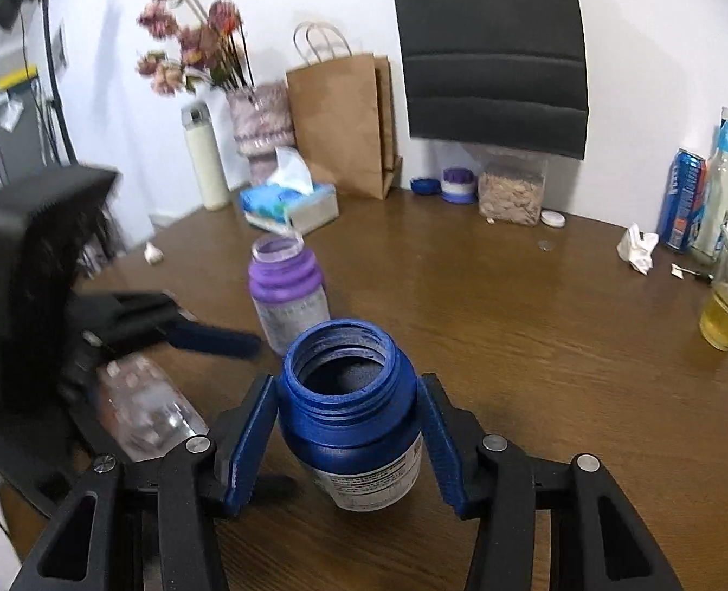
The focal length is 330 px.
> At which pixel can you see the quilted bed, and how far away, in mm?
I don't see any quilted bed in this image.
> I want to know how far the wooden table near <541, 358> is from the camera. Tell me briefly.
255 mm, roughly.
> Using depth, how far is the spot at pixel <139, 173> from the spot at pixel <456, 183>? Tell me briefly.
That's roughly 1266 mm.
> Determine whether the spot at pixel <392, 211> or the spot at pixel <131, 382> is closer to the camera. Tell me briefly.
I'd say the spot at pixel <131, 382>.
